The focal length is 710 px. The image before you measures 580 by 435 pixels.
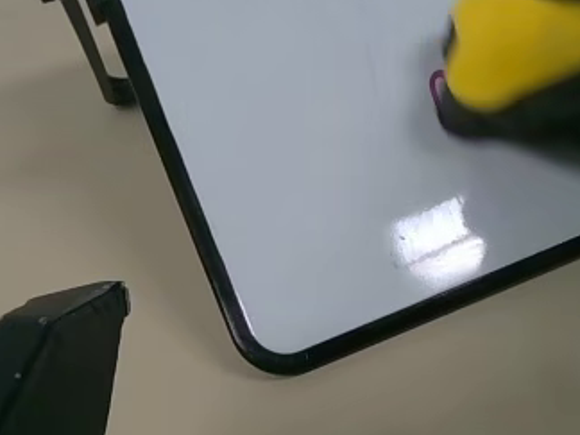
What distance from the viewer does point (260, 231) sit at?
188 millimetres

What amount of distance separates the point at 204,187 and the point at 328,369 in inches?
2.38

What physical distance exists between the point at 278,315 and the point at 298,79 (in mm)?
66

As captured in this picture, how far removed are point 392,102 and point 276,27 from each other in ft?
0.127

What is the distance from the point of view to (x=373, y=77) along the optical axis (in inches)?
7.89

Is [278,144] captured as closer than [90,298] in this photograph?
No

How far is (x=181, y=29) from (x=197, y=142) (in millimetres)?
33

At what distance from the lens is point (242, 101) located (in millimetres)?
196

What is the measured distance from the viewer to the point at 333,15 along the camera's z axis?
0.668 ft

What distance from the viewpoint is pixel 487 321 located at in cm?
19.6

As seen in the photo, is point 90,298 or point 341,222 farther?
point 341,222

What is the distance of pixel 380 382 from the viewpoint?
190 mm

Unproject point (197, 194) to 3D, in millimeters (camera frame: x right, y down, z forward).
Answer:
(-24, -6, 190)

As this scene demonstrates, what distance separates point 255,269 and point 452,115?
6.7cm

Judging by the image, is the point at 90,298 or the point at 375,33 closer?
the point at 90,298

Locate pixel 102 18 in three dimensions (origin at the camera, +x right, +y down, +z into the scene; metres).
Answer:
(-0.051, -0.054, 0.198)

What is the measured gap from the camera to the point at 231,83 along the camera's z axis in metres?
0.197

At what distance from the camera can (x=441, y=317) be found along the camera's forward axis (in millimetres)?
199

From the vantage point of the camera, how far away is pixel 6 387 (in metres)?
0.067

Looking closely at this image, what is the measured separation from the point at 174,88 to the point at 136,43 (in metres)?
0.017

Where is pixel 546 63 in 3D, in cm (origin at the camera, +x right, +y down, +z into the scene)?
(6.3, -3.8, 17.5)
